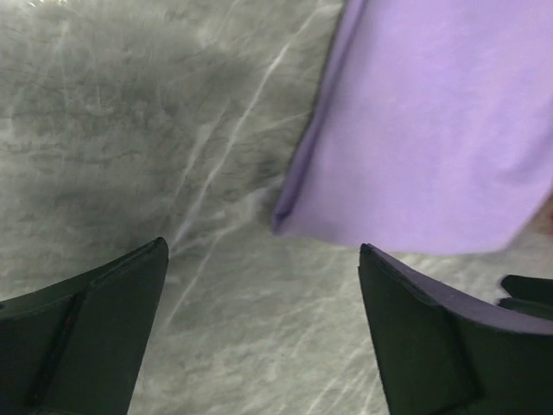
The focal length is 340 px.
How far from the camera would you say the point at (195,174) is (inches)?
Somewhere near 6.0 in.

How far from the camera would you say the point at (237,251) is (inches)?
Somewhere near 7.1 in.

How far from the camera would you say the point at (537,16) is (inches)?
Somewhere near 7.9 in.

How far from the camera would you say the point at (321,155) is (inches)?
Somewhere near 6.4 in.

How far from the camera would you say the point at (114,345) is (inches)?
Somewhere near 4.0 in.

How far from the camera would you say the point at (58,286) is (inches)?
Somewhere near 3.6 in.

